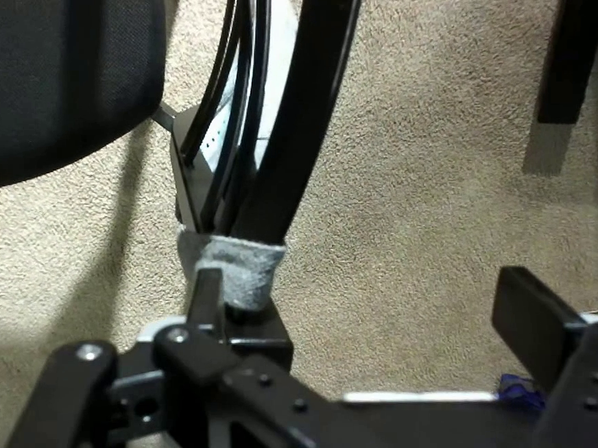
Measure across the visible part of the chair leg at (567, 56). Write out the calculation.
True span ≈ 8.7 cm
Edges: (549, 51), (593, 63)
Apparent span = sqrt((593 - 549)^2 + (63 - 51)^2) = 46 px
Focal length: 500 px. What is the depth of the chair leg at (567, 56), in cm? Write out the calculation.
Distance = focal length * true span / apparent span = 500 * 8.7 / 46 = 94.6 cm
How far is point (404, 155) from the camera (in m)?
1.07
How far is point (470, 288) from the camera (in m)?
1.19
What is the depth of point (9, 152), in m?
0.56
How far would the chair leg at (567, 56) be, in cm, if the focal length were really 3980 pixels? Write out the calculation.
Distance = focal length * true span / apparent span = 3980 * 8.7 / 46 = 752.7 cm
